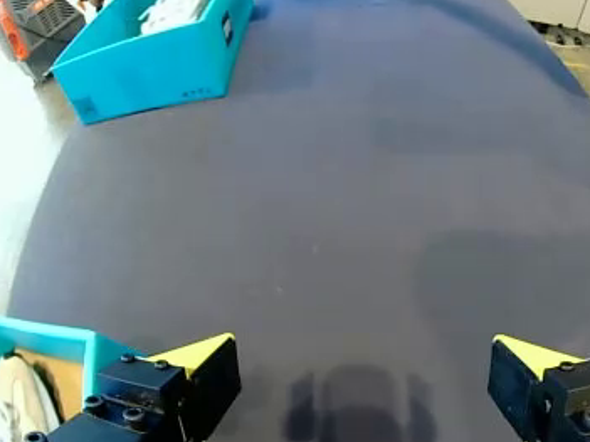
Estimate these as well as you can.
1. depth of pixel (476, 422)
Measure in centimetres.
It's about 25.5 centimetres away.
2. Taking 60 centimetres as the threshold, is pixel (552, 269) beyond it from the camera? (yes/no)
No.
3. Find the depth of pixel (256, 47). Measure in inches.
Estimated at 24.3 inches.
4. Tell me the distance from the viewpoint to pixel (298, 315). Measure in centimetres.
Close to 34.2 centimetres.
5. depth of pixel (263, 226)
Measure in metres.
Pixel (263, 226) sits about 0.403 metres away.
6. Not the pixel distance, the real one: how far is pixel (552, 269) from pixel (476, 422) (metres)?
I'd say 0.189 metres.
